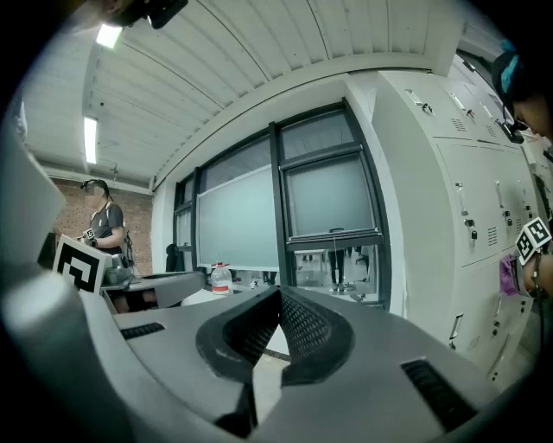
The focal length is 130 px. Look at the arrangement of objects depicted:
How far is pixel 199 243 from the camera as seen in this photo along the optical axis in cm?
197.6

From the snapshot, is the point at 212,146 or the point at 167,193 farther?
the point at 167,193

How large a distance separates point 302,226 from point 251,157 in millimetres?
1162

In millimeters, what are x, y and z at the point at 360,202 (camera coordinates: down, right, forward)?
(-166, 722, 1031)

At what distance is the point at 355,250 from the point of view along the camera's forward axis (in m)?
1.089

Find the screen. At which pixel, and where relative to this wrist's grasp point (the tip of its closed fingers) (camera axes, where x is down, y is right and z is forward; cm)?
(333, 198), offset (-26.8, 51.1, 103.8)

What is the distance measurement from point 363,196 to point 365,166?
26.5cm

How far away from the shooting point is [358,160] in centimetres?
105.5

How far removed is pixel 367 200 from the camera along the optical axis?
100.5 cm

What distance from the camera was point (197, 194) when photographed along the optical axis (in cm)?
208.7

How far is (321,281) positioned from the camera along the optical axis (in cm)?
119.0

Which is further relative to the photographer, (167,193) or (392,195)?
(167,193)

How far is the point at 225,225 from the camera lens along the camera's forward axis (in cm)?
170.7

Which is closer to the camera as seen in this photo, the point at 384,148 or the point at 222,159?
the point at 384,148

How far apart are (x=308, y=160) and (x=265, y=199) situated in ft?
2.001

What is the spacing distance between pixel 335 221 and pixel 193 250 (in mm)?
2133

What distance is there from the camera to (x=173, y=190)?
2.432m

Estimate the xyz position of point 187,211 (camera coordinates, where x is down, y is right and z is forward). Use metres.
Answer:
(-0.194, -1.728, 2.162)
